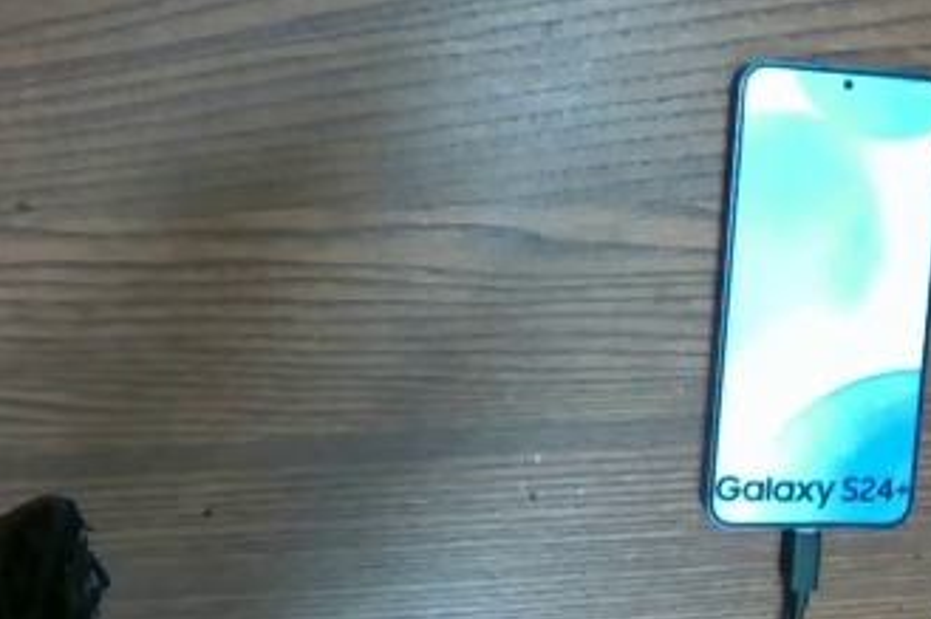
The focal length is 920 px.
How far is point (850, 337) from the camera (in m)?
0.31
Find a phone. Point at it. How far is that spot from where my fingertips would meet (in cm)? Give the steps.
Where the fingertips would meet: at (533, 552), depth: about 9.5 cm
Phone: at (839, 145), depth: about 30.8 cm
Forward = object depth - fingertip depth = 30.8 - 9.5 = 21.3 cm
Right of the fingertips: about 10.0 cm
Down from the fingertips: about -6.1 cm
Total distance = sqrt(forward^2 + right^2 + down^2) = sqrt(21.3^2 + 10.0^2 + (-6.1)^2) = 24.3 cm
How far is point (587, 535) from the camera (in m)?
0.31
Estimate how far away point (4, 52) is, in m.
0.28
